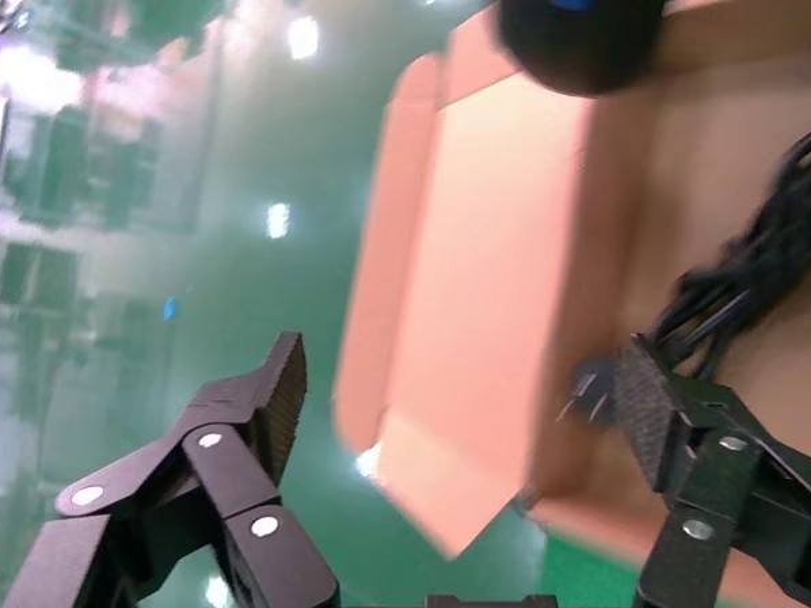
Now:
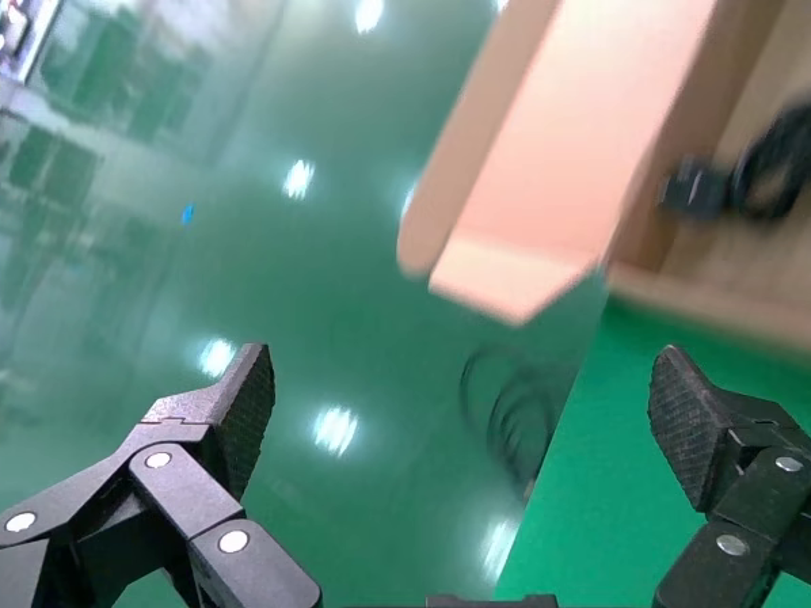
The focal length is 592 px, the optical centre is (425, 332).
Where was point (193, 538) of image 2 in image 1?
on the gripper
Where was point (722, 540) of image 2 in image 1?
on the gripper
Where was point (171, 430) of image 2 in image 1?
on the gripper
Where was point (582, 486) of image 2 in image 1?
out of view
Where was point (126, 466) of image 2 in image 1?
on the gripper
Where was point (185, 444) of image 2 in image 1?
on the gripper
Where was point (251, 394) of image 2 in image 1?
on the gripper
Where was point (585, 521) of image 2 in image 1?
out of view
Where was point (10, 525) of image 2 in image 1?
on the gripper
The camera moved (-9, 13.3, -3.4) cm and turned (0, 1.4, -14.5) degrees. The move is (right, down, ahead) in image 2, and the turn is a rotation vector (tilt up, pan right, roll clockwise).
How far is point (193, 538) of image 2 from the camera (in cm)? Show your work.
Match in image 1: it moves with the camera, so can't triangulate
Depth by eye ~ 8.7 cm
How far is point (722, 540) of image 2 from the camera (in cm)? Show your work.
Match in image 1: it moves with the camera, so can't triangulate
Depth by eye ~ 8.4 cm
